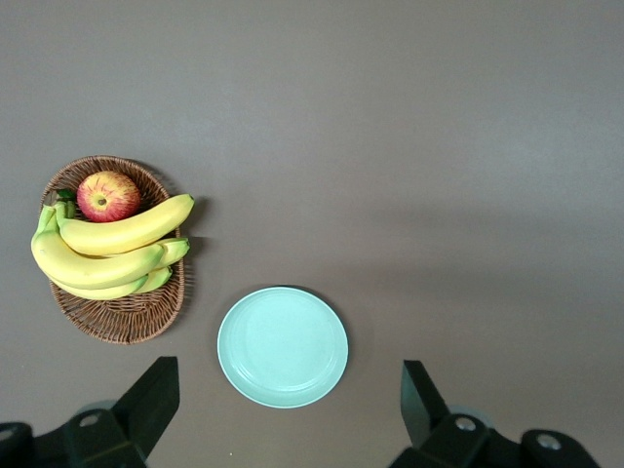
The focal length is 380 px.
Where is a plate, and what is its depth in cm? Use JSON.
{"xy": [283, 346], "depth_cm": 59.2}
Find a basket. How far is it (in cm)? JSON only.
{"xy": [117, 317], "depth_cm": 58.3}
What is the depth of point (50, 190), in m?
0.525
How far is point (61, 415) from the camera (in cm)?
63.6
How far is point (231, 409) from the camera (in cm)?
62.1
